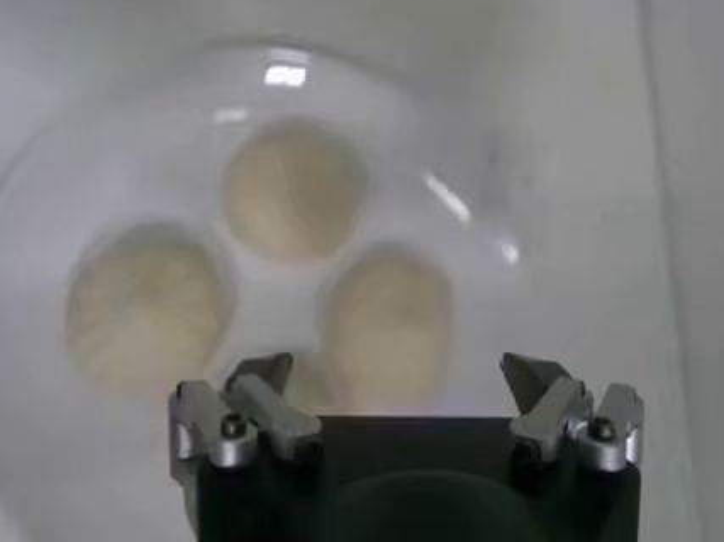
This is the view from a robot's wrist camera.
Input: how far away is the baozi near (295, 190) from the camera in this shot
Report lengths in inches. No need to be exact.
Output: It's about 13 in away.
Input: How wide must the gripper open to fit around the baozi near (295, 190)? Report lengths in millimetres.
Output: 81 mm or so.
